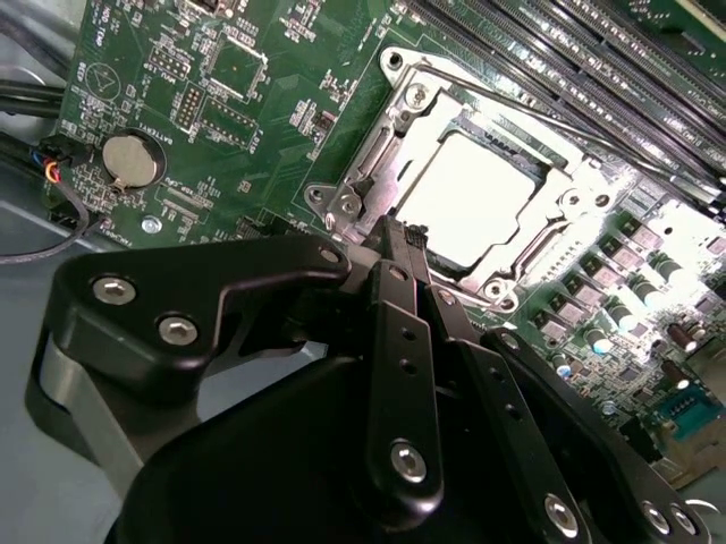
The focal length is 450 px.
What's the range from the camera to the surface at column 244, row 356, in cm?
9.9
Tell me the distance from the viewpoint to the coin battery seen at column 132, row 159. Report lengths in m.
0.164
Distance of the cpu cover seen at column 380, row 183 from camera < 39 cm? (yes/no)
yes
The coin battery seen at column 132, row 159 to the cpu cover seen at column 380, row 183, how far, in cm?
9.2
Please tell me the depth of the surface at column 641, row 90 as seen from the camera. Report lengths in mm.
149
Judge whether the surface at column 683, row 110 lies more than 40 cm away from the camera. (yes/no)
no
